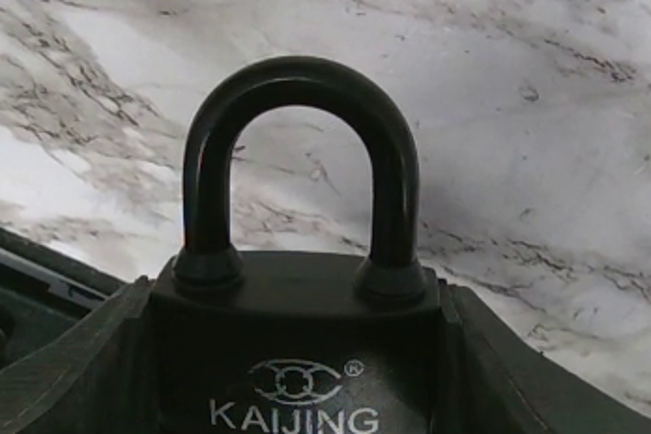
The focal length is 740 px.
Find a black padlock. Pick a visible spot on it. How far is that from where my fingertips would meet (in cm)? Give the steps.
Where the fingertips would meet: pixel (300, 302), depth ≈ 14.9 cm
Black padlock: pixel (296, 358), depth ≈ 12.4 cm
Forward = object depth − fingertip depth = 12.4 − 14.9 = -2.5 cm
Right of the fingertips ≈ 0.0 cm
Down from the fingertips ≈ 0.6 cm
Straight-line distance = √(forward² + right² + down²) = √((-2.5)² + 0.0² + 0.6²) = 2.6 cm
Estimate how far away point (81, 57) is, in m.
0.23
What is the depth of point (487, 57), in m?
0.23
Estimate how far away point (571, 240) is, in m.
0.27
